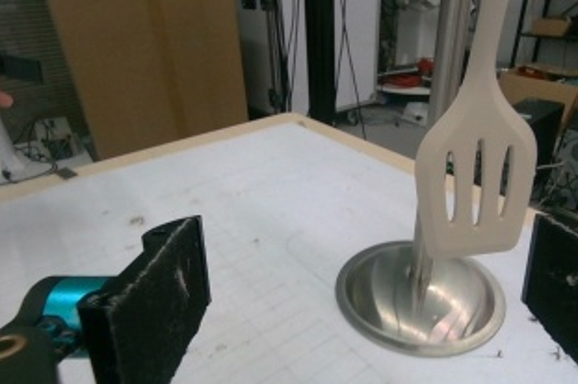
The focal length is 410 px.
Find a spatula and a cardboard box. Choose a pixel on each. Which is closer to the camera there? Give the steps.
Spatula: at (480, 127), depth ≈ 20.2 cm
Cardboard box: at (151, 51), depth ≈ 174.1 cm
Depths: 20.2 < 174.1
Closer: spatula
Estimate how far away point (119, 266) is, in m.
0.408
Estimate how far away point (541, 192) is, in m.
1.667
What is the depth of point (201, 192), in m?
0.539
